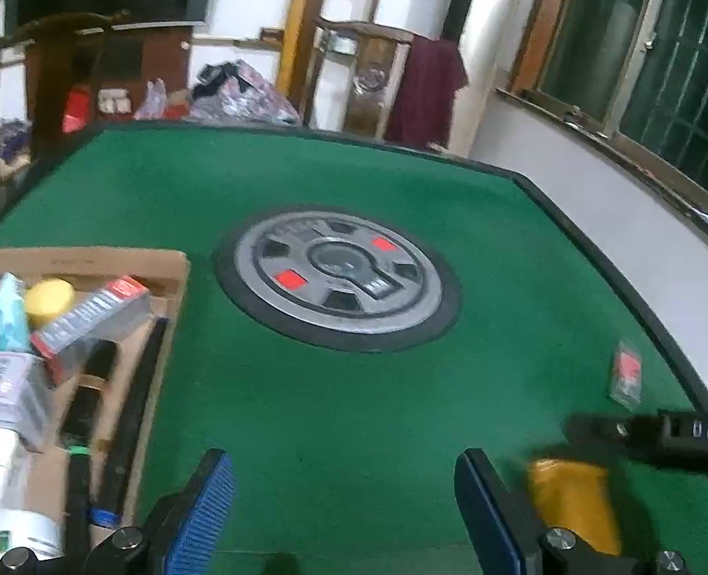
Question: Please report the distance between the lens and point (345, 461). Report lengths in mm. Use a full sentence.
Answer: Point (345, 461) lies at roughly 211 mm from the camera.

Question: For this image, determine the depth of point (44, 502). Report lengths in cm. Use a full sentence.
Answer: Point (44, 502) lies at roughly 13.9 cm from the camera.

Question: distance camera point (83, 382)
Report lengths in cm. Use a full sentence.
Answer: Relative to the camera, point (83, 382) sits at a depth of 19.3 cm.

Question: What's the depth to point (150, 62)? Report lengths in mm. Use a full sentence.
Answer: The camera is separated from point (150, 62) by 1741 mm.

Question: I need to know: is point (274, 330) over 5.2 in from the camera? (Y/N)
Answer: Y

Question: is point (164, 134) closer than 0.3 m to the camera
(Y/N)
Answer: N

